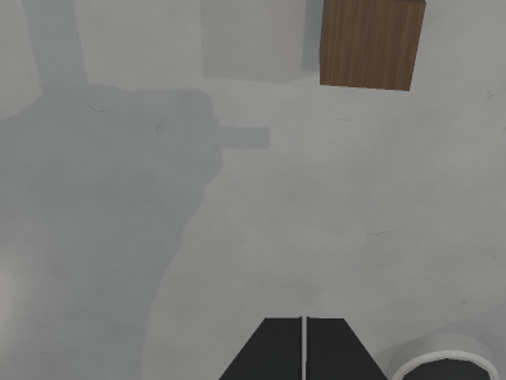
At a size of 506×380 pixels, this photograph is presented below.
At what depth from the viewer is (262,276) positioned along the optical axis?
0.435 m

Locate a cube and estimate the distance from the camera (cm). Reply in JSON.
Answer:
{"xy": [370, 29], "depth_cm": 26.3}

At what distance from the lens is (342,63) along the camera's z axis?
0.902 feet

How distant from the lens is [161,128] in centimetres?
36.4

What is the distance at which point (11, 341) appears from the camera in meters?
0.505

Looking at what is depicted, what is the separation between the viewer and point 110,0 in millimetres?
316
